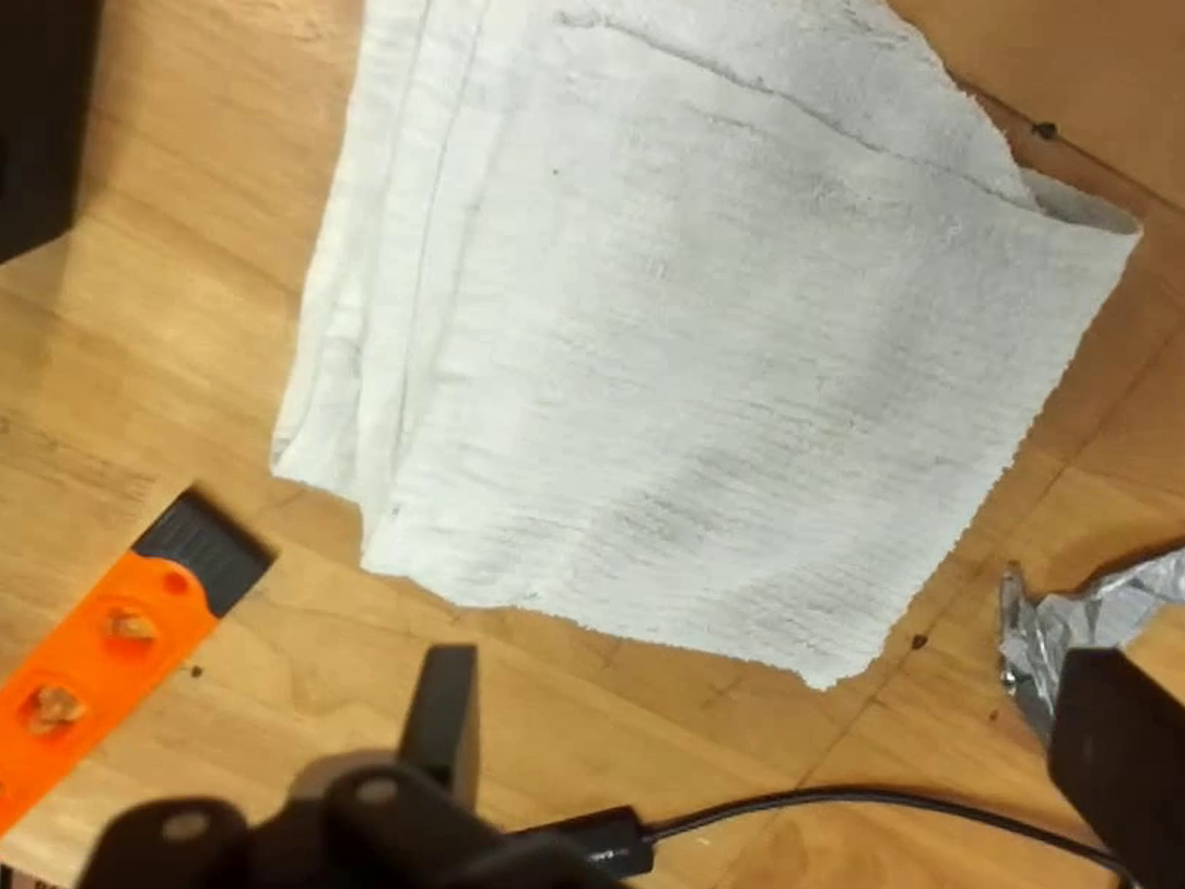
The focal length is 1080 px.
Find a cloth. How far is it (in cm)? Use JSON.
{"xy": [702, 299], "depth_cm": 32.4}
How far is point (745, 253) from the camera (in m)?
0.316
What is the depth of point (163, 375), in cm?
36.2
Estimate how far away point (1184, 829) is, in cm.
12.8
